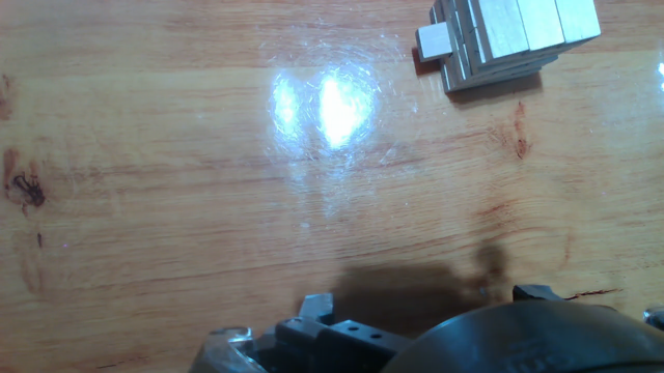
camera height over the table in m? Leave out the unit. 0.426
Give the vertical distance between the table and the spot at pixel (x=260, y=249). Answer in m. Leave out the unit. 0.000
